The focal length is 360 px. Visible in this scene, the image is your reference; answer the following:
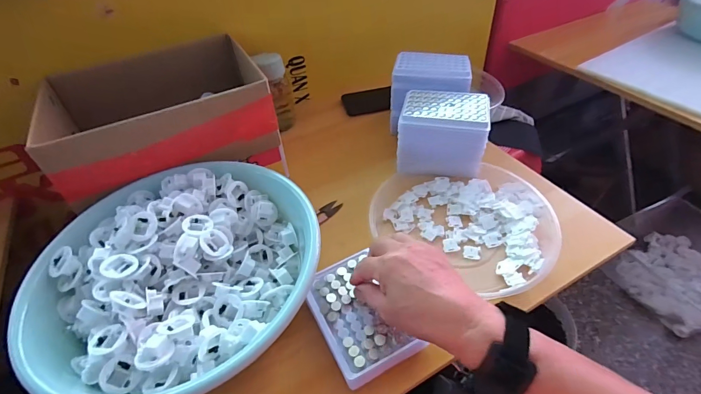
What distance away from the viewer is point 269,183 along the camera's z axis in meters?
0.500

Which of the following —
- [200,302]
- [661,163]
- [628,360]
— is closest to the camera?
[200,302]

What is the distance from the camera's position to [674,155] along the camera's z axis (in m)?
1.240

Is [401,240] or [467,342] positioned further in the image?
[401,240]

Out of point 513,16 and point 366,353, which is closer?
point 366,353

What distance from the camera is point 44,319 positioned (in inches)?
16.01

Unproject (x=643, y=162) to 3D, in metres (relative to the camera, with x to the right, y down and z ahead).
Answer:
(1.077, -0.126, 1.340)

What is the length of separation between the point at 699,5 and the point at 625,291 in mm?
767

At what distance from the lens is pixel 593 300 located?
1.036m

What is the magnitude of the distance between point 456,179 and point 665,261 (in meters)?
0.904

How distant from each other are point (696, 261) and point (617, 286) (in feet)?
0.824

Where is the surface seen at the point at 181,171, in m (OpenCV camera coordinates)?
(-0.239, -0.037, 0.516)

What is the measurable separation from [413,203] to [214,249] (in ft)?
0.994

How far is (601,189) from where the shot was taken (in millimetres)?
1047

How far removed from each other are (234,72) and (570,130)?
1517 millimetres

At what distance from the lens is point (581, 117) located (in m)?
1.593

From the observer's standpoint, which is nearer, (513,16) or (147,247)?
(147,247)

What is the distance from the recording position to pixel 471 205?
1.817 ft

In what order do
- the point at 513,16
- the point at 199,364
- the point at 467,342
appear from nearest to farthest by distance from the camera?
1. the point at 467,342
2. the point at 199,364
3. the point at 513,16

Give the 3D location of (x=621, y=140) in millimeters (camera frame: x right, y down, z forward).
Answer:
(821, -170, 1105)

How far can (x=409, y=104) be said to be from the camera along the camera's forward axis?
596 mm

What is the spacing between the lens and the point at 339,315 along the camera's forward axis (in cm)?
42.8
